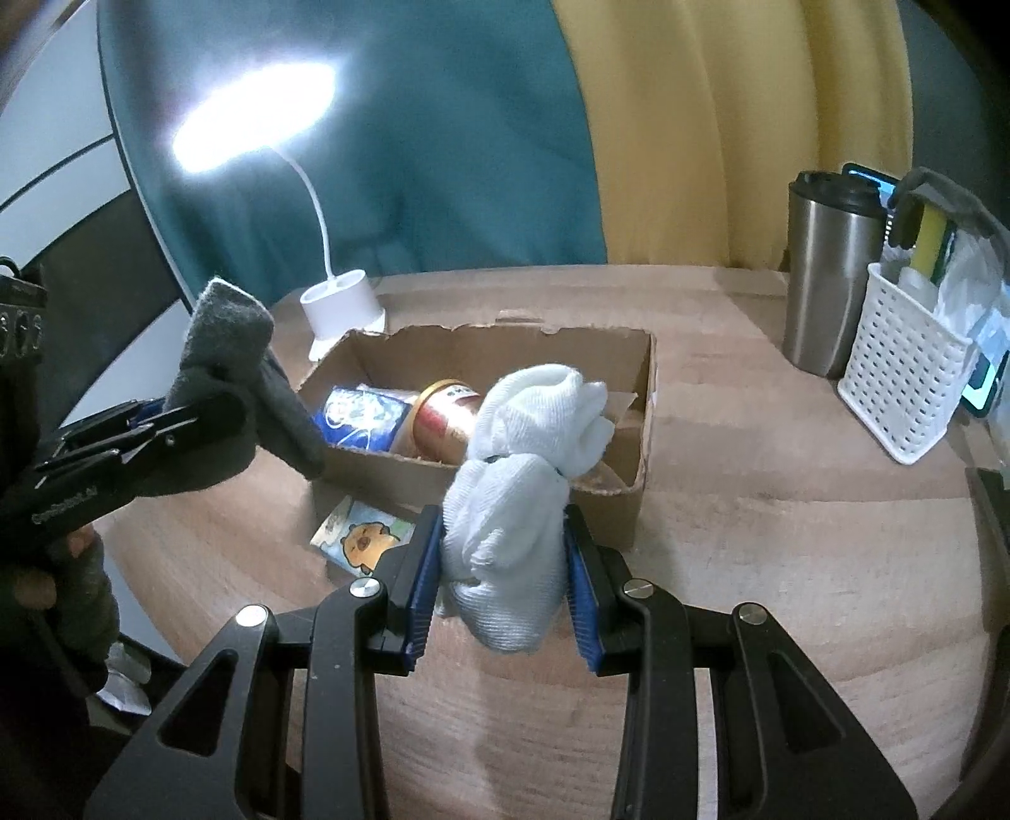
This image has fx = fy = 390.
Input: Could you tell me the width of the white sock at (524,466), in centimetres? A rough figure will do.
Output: 3
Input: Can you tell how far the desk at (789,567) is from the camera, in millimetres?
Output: 163
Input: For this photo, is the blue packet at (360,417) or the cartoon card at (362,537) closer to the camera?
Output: cartoon card
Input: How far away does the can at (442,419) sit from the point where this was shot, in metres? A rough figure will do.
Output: 0.24
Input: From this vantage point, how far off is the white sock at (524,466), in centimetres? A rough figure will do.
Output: 10
